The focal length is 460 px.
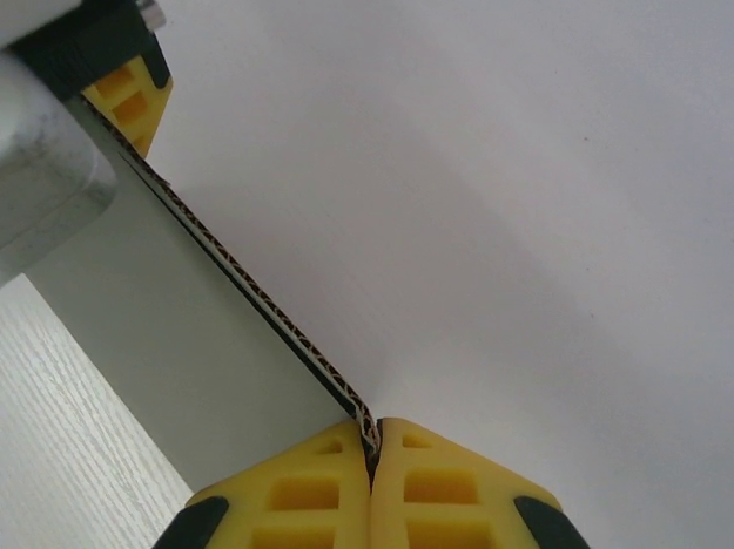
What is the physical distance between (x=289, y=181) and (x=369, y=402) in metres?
0.120

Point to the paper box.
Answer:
(165, 310)

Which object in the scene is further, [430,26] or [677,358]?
[430,26]

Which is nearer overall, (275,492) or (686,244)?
(275,492)

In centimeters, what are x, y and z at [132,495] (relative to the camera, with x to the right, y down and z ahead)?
(-10.6, 10.0, 20.5)

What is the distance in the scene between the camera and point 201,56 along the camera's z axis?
10.09 inches

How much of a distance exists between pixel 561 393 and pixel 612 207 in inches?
3.98

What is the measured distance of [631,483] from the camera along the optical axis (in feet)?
0.687

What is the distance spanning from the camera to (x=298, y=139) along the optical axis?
24.6 cm

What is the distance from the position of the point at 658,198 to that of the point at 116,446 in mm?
296

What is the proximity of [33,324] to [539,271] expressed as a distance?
0.824ft

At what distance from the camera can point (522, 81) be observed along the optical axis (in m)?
0.255

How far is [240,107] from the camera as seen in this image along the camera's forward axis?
250mm

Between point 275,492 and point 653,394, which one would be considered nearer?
point 275,492

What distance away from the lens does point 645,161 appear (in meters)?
0.245

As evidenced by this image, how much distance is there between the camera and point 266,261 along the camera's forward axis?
0.757 ft

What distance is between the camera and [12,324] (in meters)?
0.221

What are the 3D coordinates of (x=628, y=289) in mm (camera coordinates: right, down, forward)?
(132, 7, 229)
